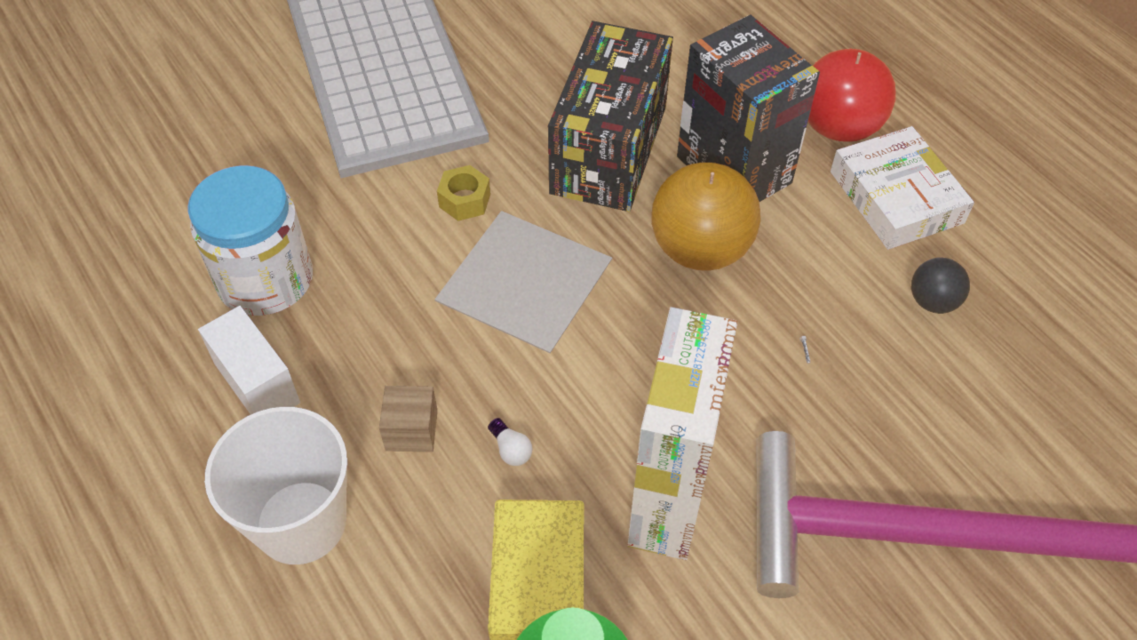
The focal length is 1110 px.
Prompt: What's the depth of the block at pixel [249, 363] in this frame?
Response: 77.6 cm.

Prompt: what is distance of the ball at pixel [940, 285] to the camera
Response: 82.7 cm.

Prompt: What distance separates the block at pixel [249, 363] from the box at pixel [901, 187]?
Response: 52.3 cm.

